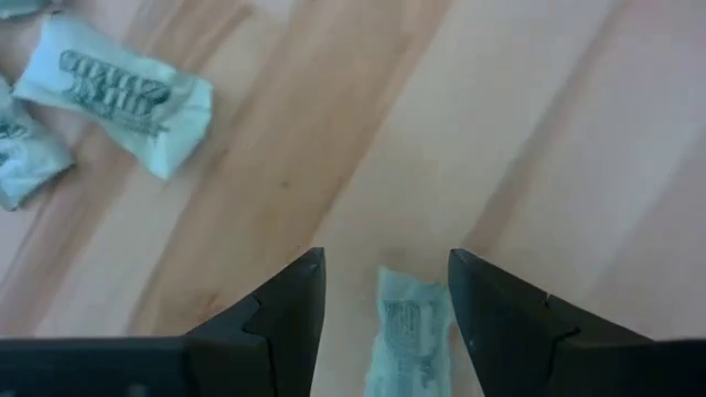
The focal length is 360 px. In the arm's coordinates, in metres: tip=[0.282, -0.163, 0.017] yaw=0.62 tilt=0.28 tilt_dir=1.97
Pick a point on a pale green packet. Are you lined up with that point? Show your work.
Pale green packet: pixel (35, 156)
Spot straight below the gripper: (383, 253)
Gap right in the image ≈ -0.115 m
Gap up in the image ≈ 0.034 m
Image right, in the arm's axes = (cos(yaw), sin(yaw)) = (cos(0.62), sin(0.62)) = (0.814, 0.581)
Image up, in the arm's axes = (-sin(yaw), cos(yaw)) = (-0.581, 0.814)
Move = gap right * image right + gap up * image up = -0.115 * (0.814, 0.581) + 0.034 * (-0.581, 0.814) = (-0.113, -0.039) m
Target = tip + move = (0.282, -0.163) + (-0.113, -0.039) = (0.169, -0.202) m
Distance to move = sqrt((-0.113)^2 + (-0.039)^2) = 0.120 m
Lined up (within 0.02 m)? 0.120 >= 0.02, so no
